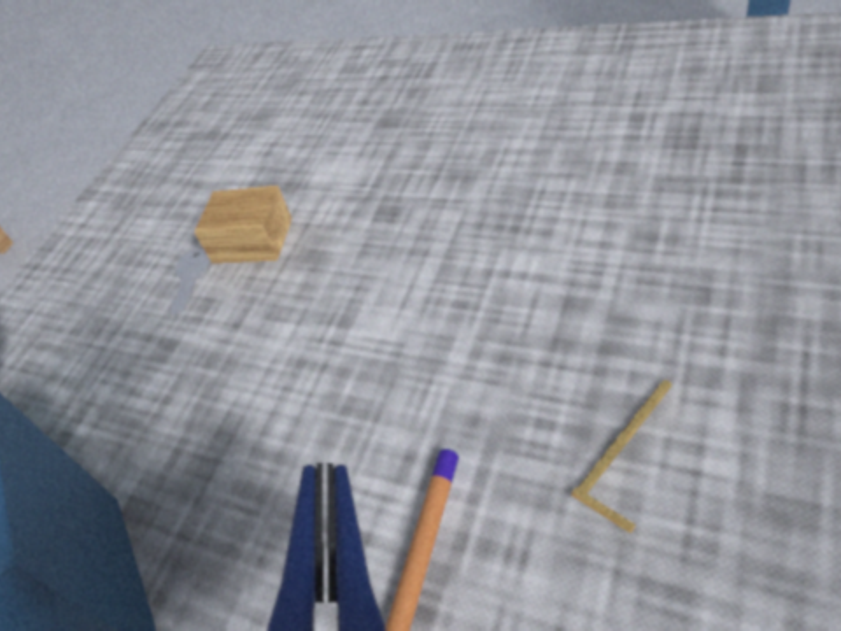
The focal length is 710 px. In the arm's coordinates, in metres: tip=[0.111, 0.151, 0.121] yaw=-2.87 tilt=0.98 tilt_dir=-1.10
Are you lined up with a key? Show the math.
Key: pixel (190, 276)
Where the gripper would land if lowered straight down: (401, 611)
Offset right in the image ≈ -0.096 m
Offset up in the image ≈ 0.179 m
Image right, in the arm's axes = (cos(yaw), sin(yaw)) = (cos(-2.87), sin(-2.87)) = (-0.963, -0.268)
Image up, in the arm's axes = (-sin(yaw), cos(yaw)) = (0.268, -0.963)
Move = offset right * image right + offset up * image up = -0.096 * (-0.963, -0.268) + 0.179 * (0.268, -0.963) = (0.140, -0.147) m
Goal = tip + move = (0.111, 0.151) + (0.140, -0.147) = (0.251, 0.004) m
Distance to move = sqrt(0.140^2 + (-0.147)^2) = 0.203 m
Lined up (within 0.02 m)? 0.203 >= 0.02, so no
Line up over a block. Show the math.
Block: pixel (244, 225)
Where the gripper would land if lowered straight down: (401, 611)
Offset right in the image ≈ -0.059 m
Offset up in the image ≈ 0.184 m
Image right, in the arm's axes = (cos(yaw), sin(yaw)) = (cos(-2.87), sin(-2.87)) = (-0.963, -0.268)
Image up, in the arm's axes = (-sin(yaw), cos(yaw)) = (0.268, -0.963)
Move = offset right * image right + offset up * image up = -0.059 * (-0.963, -0.268) + 0.184 * (0.268, -0.963) = (0.106, -0.161) m
Goal = tip + move = (0.111, 0.151) + (0.106, -0.161) = (0.217, -0.010) m
Distance to move = sqrt(0.106^2 + (-0.161)^2) = 0.193 m
Lined up already (within 0.02 m)? 0.193 >= 0.02, so no
